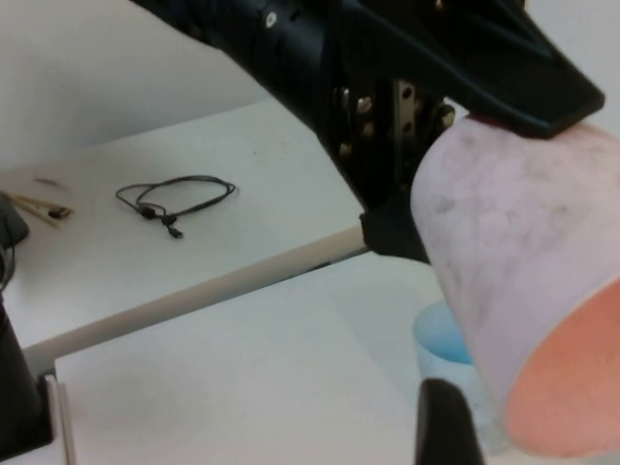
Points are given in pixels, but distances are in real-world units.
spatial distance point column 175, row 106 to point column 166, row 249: 0.659 meters
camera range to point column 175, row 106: 1.384 meters
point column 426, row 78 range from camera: 0.202 meters
